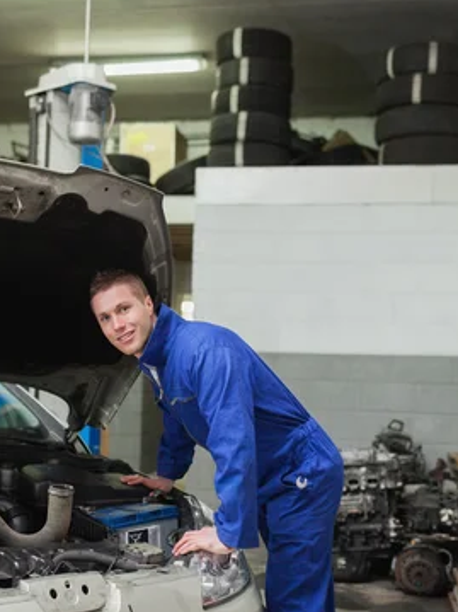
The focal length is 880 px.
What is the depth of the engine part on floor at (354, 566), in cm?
543.0
